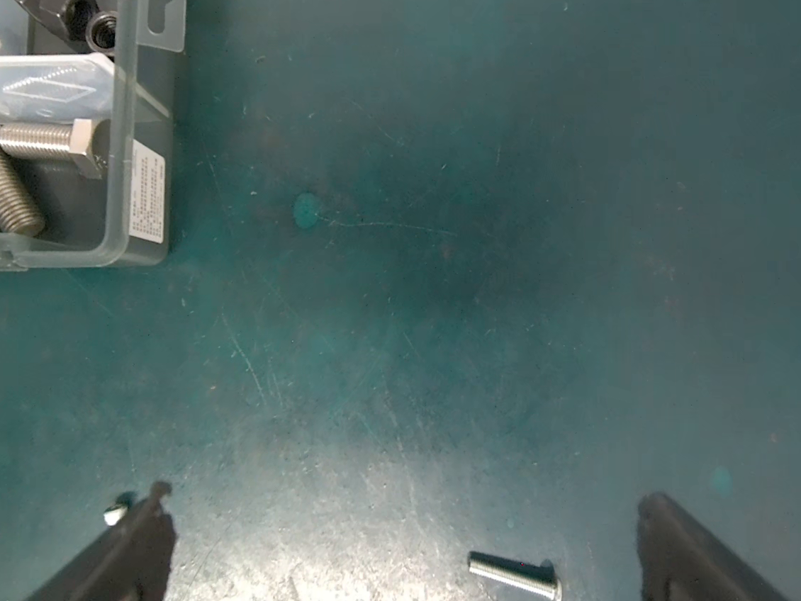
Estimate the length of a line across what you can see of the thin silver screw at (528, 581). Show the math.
Real size: about 3.8 cm
Edges: (473, 556), (562, 596)
Apparent size = sqrt((562 - 473)^2 + (596 - 556)^2) = 98 px
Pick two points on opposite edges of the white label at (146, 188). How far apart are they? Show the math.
Real size: about 3.5 cm
Edges: (146, 239), (147, 147)
Apparent size = sqrt((147 - 146)^2 + (239 - 147)^2) = 92 px
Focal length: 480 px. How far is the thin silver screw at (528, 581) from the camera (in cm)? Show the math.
Distance = focal length * real size / apparent size = 480 * 3.8 / 98 = 18.6 cm
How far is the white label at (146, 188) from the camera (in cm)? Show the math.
Distance = focal length * real size / apparent size = 480 * 3.5 / 92 = 18.3 cm
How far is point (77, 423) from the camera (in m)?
0.21
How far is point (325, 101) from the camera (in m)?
0.23
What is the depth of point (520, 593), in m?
0.20
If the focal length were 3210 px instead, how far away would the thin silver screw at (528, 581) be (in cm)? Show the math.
Distance = focal length * real size / apparent size = 3210 * 3.8 / 98 = 124.5 cm
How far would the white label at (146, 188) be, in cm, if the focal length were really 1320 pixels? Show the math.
Distance = focal length * real size / apparent size = 1320 * 3.5 / 92 = 50.2 cm
